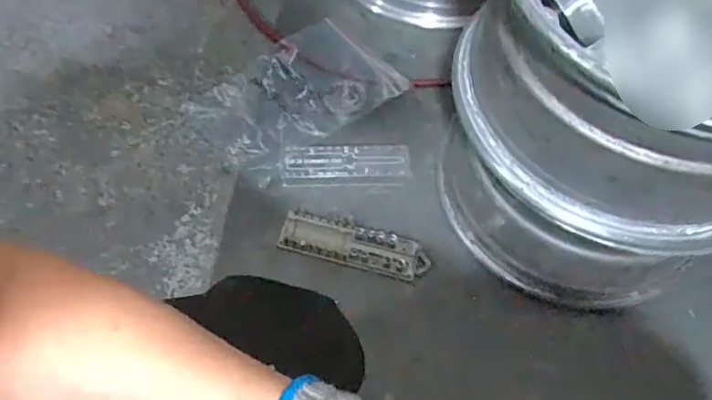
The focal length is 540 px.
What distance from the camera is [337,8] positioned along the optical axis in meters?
1.041

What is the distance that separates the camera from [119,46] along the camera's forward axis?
935 millimetres

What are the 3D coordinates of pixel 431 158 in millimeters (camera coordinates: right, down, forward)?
(119, -66, 858)

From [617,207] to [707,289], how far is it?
306 mm

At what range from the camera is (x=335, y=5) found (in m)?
1.037

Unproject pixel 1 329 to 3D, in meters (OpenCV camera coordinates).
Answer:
(-0.170, 0.062, 0.260)

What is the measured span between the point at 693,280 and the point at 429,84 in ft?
1.553

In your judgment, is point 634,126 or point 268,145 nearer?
point 634,126

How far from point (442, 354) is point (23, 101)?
741 mm

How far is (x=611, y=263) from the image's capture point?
25.65 inches

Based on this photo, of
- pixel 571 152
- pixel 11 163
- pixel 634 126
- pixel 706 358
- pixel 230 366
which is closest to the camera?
pixel 230 366

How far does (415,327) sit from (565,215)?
10.36 inches

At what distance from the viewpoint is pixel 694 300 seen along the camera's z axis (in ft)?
2.381

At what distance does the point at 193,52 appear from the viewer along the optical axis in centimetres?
91.4

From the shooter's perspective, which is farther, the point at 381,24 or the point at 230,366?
the point at 381,24

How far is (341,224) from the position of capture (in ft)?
2.455

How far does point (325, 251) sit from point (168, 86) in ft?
1.358

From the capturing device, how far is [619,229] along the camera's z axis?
1.808 feet

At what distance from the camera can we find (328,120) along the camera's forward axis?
82.6 cm

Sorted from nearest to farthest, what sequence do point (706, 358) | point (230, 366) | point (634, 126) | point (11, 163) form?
point (230, 366) < point (634, 126) < point (706, 358) < point (11, 163)

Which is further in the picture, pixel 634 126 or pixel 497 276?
pixel 497 276

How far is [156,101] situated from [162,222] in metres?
0.230

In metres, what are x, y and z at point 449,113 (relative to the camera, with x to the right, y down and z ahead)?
(0.150, -0.138, 0.872)
